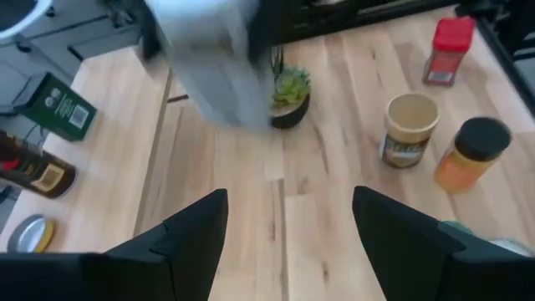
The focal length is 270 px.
If someone blew on the red-topped jar @ (454, 33) from the side facing away from the middle of the photo, which way would it drift in the image, left or right?
Answer:
left
Turning the picture 90 degrees clockwise into portrait, which half would hold the red-topped jar @ (454, 33), the top or bottom?
Answer:
bottom
